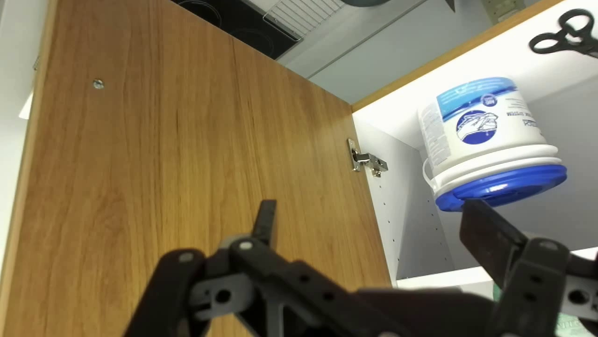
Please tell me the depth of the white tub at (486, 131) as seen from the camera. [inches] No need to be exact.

Roughly 21 in.

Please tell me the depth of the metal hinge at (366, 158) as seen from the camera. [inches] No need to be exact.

Roughly 23 in.

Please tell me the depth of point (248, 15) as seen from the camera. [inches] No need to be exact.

Roughly 40 in.

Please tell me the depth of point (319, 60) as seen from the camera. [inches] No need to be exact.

Roughly 45 in.

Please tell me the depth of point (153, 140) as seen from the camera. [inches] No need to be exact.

Roughly 12 in.

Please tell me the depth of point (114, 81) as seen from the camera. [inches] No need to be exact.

Roughly 11 in.

